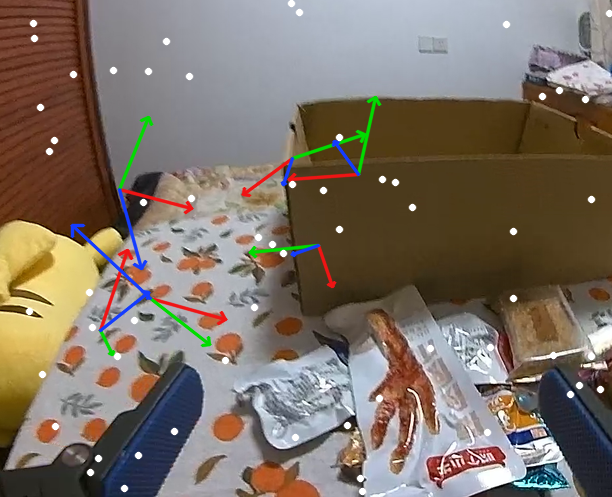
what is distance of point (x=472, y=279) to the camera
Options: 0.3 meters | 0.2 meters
0.3 meters
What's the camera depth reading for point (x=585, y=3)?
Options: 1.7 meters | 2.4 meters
1.7 meters
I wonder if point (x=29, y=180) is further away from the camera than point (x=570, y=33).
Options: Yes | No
No
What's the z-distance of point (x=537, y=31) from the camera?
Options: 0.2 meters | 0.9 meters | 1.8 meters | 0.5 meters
1.8 meters
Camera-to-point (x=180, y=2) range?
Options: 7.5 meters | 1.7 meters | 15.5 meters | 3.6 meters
1.7 meters
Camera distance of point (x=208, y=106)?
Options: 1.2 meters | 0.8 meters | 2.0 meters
2.0 meters
